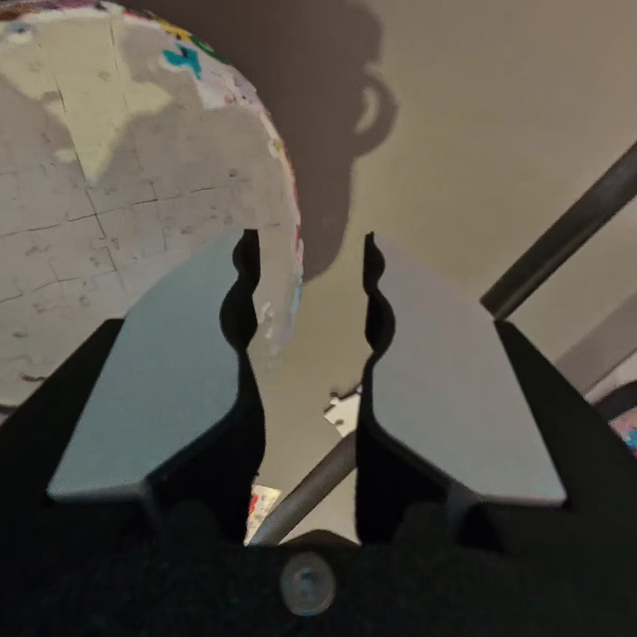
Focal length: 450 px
The ball at x=55, y=201 appears at a camera distance of 4.0 inches.
The surface at x=66, y=122 appears at a camera distance of 3.9 inches.
The surface at x=20, y=285 appears at a camera distance of 4.2 inches.
